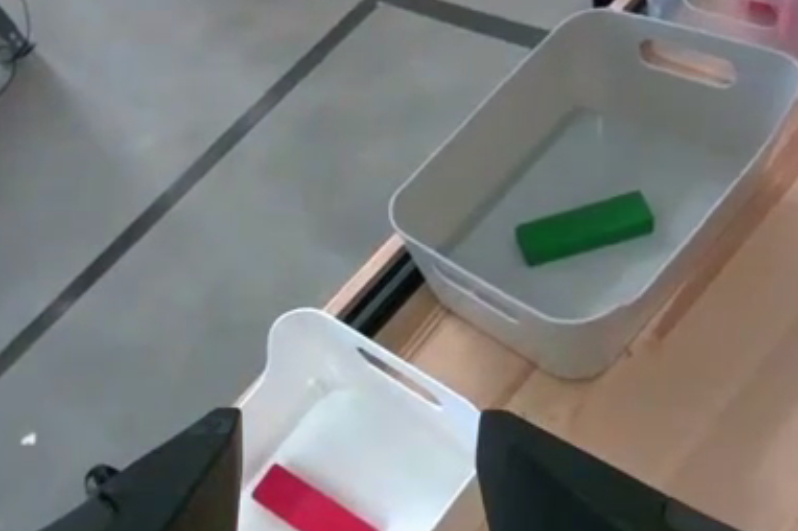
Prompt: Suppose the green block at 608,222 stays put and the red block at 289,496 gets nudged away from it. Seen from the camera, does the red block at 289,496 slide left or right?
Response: Left.

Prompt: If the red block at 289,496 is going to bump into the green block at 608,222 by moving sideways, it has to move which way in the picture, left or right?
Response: Right.

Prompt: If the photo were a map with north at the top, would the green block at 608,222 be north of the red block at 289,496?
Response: Yes.

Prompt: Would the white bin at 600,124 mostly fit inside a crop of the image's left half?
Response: No.

